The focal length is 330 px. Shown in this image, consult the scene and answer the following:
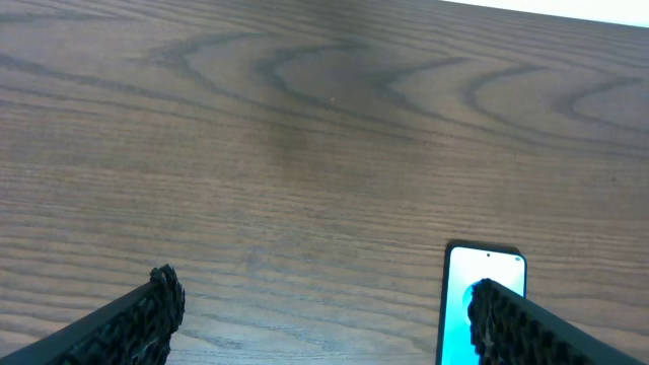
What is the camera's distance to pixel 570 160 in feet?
1.094

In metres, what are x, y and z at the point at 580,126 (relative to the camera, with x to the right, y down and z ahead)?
(0.265, -0.059, 0.342)

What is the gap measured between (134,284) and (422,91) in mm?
314

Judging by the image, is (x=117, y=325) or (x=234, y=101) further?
(x=234, y=101)

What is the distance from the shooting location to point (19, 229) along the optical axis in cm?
26.8

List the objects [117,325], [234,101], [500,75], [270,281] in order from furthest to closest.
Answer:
[500,75], [234,101], [270,281], [117,325]

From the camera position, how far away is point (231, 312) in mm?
275

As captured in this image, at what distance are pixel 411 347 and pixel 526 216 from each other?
6.57 inches

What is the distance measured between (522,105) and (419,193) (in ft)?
0.487

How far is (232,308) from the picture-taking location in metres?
0.275

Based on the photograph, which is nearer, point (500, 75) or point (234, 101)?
point (234, 101)

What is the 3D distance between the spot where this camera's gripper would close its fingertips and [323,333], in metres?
0.207

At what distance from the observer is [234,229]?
28.6 cm

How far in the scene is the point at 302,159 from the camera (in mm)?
303

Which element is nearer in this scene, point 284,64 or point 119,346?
point 119,346

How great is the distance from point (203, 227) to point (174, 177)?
51mm

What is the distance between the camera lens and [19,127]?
0.921ft

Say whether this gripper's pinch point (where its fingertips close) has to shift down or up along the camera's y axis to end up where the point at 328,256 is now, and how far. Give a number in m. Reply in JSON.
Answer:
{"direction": "down", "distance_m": 0.031}

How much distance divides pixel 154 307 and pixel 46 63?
0.322 meters

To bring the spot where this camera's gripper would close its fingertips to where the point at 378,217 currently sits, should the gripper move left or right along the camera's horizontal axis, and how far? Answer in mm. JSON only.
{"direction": "right", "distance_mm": 48}

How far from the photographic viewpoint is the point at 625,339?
308 mm

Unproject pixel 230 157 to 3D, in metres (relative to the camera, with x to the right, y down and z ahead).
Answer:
(-0.087, -0.023, 0.296)

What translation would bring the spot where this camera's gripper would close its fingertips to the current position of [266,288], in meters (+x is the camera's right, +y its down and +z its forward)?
(-0.051, 0.056, 0.186)

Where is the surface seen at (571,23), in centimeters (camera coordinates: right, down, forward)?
(27.1, -17.6, 36.1)

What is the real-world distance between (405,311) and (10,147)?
0.368 metres

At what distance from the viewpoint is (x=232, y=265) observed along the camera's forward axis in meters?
0.281

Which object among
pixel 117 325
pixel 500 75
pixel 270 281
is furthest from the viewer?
pixel 500 75
